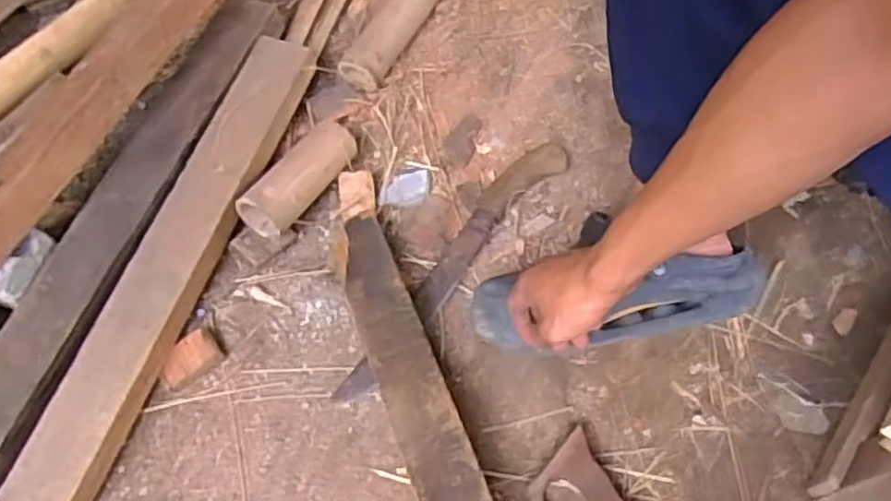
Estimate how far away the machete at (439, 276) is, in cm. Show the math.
Endpoints: (557, 142), (334, 401)
Real span: about 35.9 cm
Span in the image = sqrt((557 - 334)^2 + (401 - 142)^2) = 342 px
Focal length: about 730 px
Depth = focal length * real span / span in the image = 730 * 35.9 / 342 = 76.6 cm
